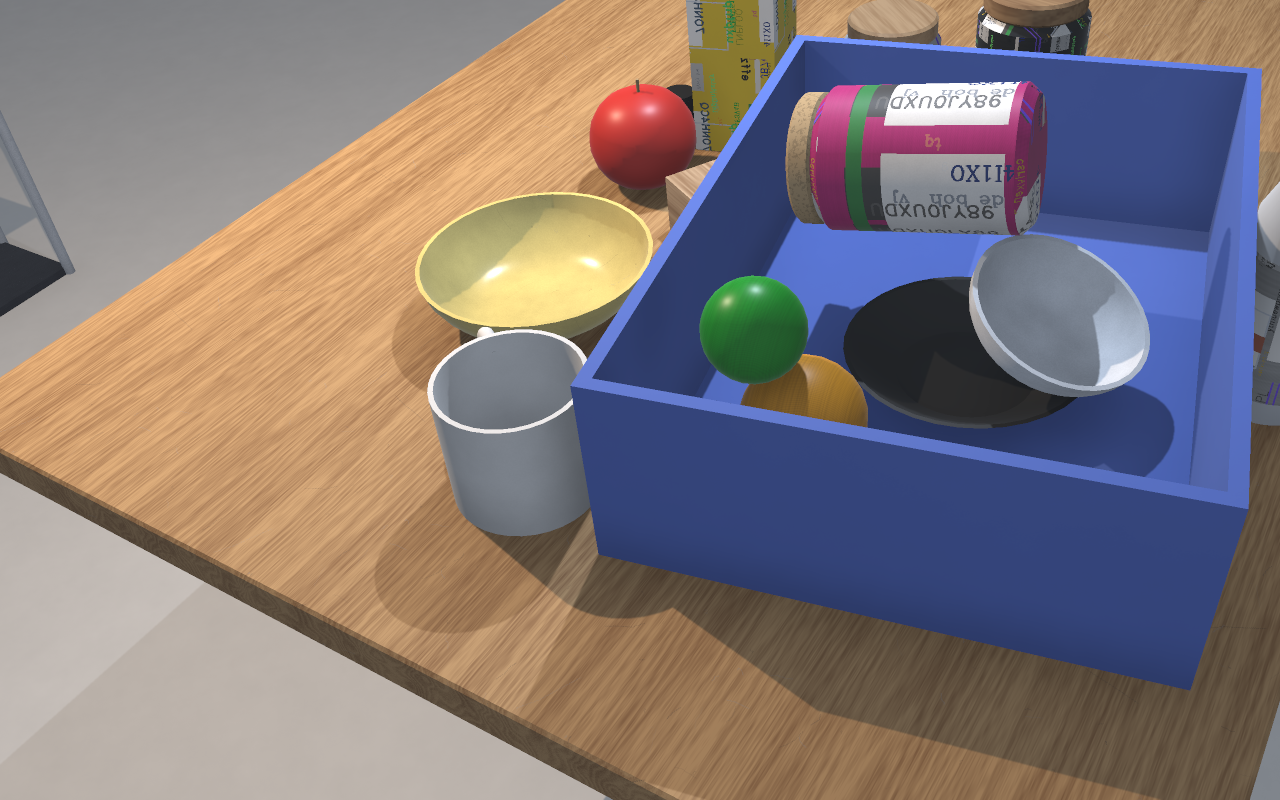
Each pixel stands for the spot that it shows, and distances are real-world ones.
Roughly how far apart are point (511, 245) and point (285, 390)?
192 mm

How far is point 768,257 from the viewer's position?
2.852ft

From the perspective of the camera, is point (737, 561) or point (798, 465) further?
point (737, 561)

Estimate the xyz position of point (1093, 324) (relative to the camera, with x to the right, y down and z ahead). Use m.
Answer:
(0.266, -0.044, 0.723)

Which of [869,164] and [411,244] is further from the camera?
[411,244]

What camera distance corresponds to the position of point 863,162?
2.301ft

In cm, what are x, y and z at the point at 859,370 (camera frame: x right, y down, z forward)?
(13.1, -1.8, 73.2)

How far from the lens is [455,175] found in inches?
39.62

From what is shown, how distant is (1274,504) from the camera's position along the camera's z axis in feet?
2.148

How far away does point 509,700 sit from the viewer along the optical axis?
1.981 feet

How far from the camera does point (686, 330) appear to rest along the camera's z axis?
28.51 inches

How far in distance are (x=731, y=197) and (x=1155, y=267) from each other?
294 millimetres

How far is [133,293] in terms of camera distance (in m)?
0.916

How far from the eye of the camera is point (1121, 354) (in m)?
0.704

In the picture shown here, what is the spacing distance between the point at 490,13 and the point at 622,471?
2.569 m

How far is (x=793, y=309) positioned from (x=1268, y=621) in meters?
0.276

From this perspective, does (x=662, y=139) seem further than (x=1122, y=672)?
Yes
